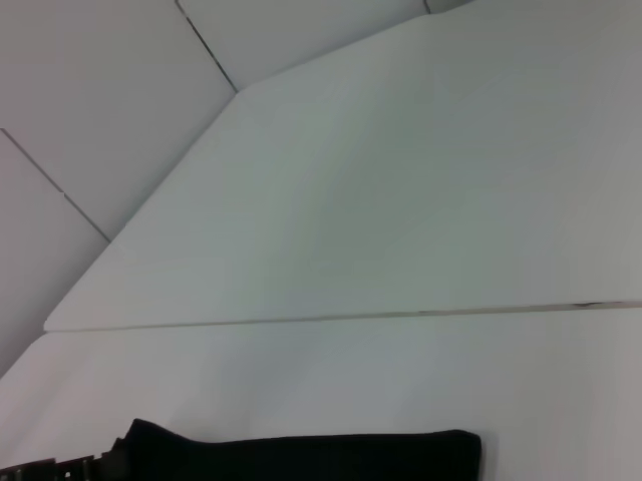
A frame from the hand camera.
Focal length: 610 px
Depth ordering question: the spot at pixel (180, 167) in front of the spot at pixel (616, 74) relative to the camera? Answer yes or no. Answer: No.
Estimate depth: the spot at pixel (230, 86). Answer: About 1147 millimetres.
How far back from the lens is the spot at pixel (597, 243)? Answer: About 405 millimetres.
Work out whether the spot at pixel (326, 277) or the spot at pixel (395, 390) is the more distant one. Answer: The spot at pixel (326, 277).
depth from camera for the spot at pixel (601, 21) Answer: About 627 millimetres.
